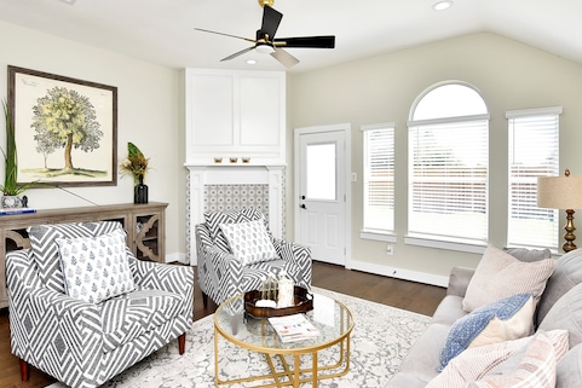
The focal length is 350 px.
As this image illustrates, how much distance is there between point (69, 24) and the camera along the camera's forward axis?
3460 mm

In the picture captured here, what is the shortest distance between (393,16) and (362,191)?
222 cm

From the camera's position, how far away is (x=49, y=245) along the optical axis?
2.18 meters

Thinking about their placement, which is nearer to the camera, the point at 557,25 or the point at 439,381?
the point at 439,381

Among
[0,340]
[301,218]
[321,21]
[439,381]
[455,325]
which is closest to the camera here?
[439,381]

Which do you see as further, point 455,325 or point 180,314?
point 180,314

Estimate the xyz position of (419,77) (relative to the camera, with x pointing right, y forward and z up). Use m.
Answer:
(1.55, 4.31, 1.41)

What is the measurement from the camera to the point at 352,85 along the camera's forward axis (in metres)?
4.85

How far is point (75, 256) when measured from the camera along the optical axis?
218cm

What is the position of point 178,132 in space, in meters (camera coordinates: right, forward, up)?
(-1.68, 5.10, 0.92)

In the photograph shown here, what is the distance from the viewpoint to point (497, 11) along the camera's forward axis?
10.4 feet

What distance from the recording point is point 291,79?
5405 millimetres

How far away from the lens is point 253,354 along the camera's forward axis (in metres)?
2.54

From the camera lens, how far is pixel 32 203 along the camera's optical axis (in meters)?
3.67

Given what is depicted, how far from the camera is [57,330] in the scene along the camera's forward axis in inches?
72.9

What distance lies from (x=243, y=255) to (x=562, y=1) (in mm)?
3104

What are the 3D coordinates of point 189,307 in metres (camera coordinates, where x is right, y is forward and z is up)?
(-0.72, 2.46, -0.80)

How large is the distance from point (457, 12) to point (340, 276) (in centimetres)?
320

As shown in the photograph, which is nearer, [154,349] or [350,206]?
[154,349]

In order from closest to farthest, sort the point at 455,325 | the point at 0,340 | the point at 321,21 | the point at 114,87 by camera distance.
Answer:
the point at 455,325
the point at 0,340
the point at 321,21
the point at 114,87

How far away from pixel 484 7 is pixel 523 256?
2282 millimetres

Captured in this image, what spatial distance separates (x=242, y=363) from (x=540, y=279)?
6.03 ft

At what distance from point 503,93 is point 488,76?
0.25 m
